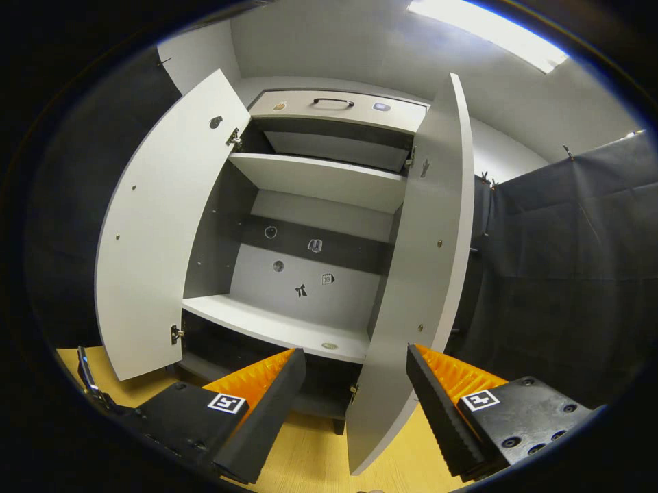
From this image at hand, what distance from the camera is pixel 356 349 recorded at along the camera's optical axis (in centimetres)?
47.3

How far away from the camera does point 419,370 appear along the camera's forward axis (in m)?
0.10

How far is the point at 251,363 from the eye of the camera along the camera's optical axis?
1.810 ft

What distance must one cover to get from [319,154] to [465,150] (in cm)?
64.4

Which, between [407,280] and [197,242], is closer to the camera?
[407,280]

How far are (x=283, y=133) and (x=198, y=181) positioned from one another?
1.132 ft

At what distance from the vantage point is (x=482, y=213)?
1.05 m

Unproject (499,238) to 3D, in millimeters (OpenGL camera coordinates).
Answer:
(967, 59, -977)

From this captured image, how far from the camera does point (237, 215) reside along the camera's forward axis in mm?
675

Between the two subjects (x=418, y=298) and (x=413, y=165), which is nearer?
(x=418, y=298)

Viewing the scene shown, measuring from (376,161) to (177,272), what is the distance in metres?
0.71

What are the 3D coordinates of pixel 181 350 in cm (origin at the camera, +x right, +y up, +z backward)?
(-41.9, -31.6, -43.6)

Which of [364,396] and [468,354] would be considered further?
[468,354]

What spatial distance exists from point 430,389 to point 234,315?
0.53 meters

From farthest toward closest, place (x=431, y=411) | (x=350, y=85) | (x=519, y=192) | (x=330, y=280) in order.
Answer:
1. (x=350, y=85)
2. (x=519, y=192)
3. (x=330, y=280)
4. (x=431, y=411)

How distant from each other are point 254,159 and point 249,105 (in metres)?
0.27

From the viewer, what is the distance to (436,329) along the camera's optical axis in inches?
6.38

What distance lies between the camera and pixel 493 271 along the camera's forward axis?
0.97 meters

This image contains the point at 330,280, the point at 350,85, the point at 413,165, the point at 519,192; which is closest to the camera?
the point at 413,165

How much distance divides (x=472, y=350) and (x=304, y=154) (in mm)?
1389

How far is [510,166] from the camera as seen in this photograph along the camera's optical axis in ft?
4.26

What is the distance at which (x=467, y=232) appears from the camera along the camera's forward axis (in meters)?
0.17

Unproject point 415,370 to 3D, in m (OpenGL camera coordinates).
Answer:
(0.051, -0.086, -0.106)
